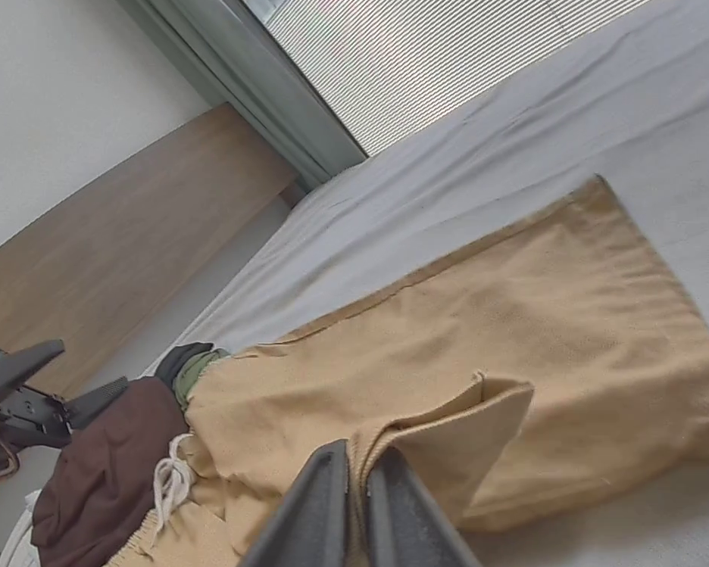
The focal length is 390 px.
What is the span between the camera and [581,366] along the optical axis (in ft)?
0.51

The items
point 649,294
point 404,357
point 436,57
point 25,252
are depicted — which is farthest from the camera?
point 436,57

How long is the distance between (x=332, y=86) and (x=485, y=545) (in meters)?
1.35

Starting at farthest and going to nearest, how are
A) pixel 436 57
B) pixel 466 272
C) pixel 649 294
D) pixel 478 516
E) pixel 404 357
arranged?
1. pixel 436 57
2. pixel 466 272
3. pixel 404 357
4. pixel 649 294
5. pixel 478 516

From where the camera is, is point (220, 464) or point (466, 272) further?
point (466, 272)

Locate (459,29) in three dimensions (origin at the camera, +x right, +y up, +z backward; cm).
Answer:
(30.3, 71.6, -96.0)

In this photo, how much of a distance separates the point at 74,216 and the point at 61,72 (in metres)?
0.54

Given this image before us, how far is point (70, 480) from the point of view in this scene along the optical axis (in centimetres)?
42.5

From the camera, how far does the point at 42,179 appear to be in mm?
893

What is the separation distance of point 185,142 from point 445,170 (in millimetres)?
941

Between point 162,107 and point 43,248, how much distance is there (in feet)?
2.18

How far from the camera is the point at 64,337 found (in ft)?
2.68

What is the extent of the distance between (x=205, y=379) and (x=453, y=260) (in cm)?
28.3

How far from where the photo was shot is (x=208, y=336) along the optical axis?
0.75 metres

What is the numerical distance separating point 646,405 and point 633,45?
0.61m

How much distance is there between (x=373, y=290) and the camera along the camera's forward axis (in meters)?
0.43

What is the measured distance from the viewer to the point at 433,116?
1172 mm

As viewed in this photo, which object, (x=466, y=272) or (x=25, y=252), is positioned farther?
(x=25, y=252)

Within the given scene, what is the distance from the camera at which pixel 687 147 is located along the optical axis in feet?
0.76

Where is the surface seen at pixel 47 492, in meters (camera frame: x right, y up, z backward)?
(-0.421, -0.301, -0.429)

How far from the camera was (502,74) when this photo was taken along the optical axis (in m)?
0.99

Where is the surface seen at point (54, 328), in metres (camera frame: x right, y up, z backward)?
(-0.717, -0.123, -0.803)

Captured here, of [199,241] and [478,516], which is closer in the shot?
[478,516]
